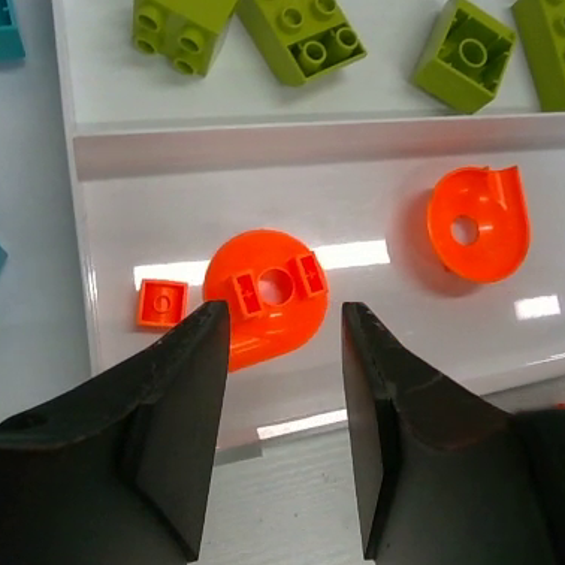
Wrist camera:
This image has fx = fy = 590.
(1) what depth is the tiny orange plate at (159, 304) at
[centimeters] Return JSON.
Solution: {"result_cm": 20}
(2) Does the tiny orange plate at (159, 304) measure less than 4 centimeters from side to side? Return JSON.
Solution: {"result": true}
